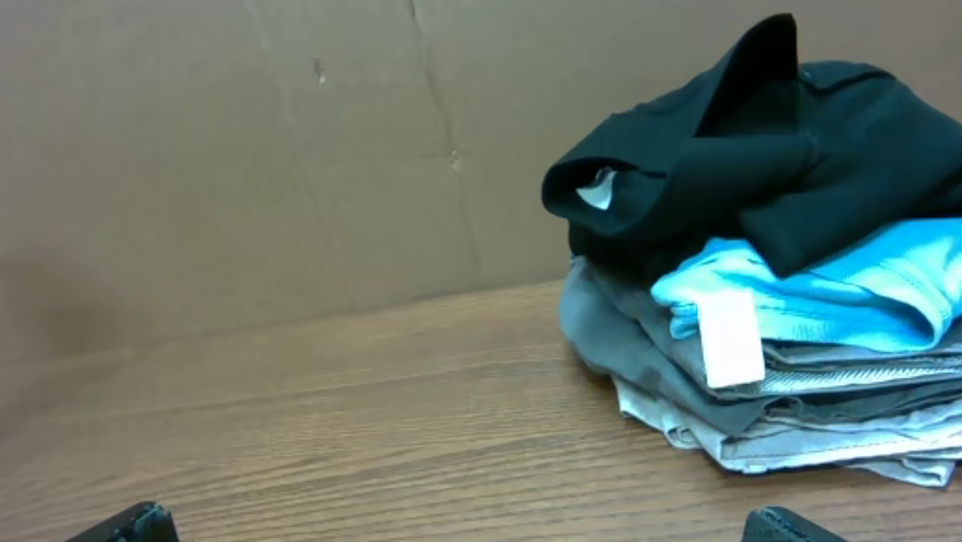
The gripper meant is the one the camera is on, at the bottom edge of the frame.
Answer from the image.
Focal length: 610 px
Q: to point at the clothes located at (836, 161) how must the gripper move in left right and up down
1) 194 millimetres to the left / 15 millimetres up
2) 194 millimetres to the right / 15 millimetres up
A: 2)
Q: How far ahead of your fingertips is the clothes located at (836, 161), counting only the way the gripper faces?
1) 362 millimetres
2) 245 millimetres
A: 2)
